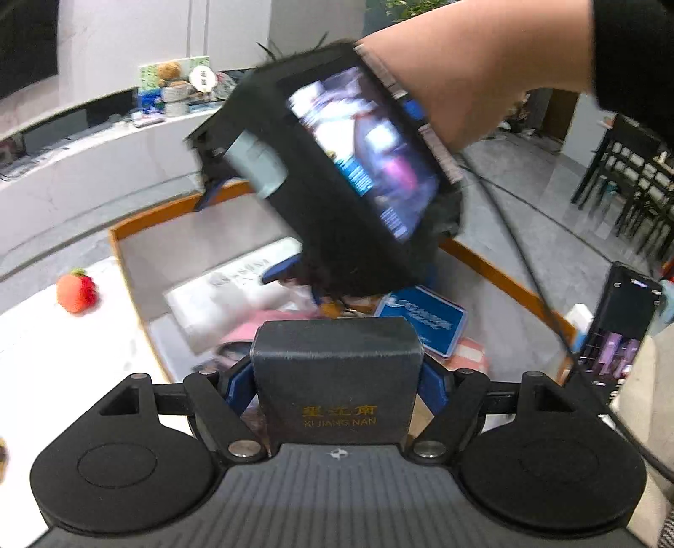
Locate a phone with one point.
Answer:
(619, 328)

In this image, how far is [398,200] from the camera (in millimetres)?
93

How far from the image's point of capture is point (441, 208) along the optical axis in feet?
0.347

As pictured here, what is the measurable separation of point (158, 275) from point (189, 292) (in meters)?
0.038

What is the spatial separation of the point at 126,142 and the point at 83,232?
0.446 m

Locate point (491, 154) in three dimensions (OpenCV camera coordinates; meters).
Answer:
(1.373, -1.134, 2.446)

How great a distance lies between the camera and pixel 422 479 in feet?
0.165

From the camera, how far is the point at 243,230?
11.92 inches

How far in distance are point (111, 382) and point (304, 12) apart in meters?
2.116

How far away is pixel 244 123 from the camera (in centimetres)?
7.8

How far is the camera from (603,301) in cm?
17.3

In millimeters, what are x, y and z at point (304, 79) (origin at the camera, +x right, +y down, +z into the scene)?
(-10, -59, 79)

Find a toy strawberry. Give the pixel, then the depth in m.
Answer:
[76,289], 0.251 m

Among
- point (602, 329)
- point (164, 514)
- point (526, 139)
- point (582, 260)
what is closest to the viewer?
point (164, 514)

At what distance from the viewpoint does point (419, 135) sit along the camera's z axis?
0.107 metres

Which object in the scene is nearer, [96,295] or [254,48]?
[96,295]

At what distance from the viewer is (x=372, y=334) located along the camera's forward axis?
125 millimetres

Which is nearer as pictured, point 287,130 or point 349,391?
point 287,130

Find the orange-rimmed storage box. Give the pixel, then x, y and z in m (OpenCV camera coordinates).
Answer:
(138, 219), at (-0.159, -0.049, 0.210)

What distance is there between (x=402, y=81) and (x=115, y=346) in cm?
31.3

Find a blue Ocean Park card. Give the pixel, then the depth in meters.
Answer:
[421,318], 0.208 meters

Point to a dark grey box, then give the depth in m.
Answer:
[337, 375], 0.114 m
